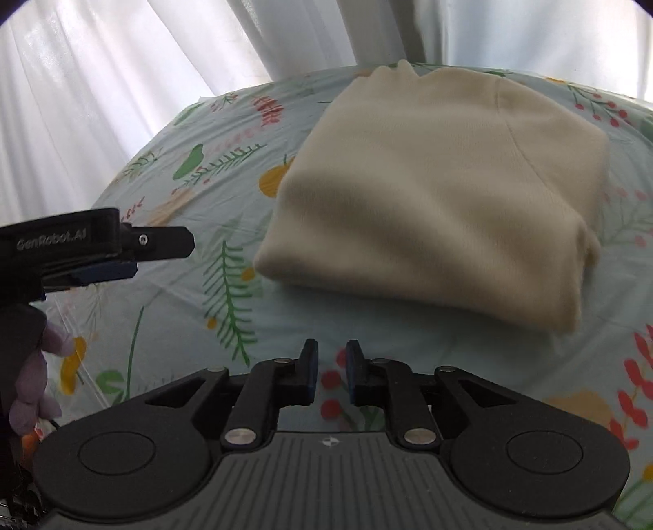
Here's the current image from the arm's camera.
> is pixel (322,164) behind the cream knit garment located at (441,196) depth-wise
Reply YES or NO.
YES
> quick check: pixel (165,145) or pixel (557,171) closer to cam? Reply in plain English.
Should be pixel (557,171).
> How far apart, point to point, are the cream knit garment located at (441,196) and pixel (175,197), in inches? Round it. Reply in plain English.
Close to 13 inches.
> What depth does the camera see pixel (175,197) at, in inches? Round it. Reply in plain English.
The camera is 14 inches from pixel (175,197).
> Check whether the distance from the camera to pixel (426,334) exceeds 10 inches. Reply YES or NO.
NO
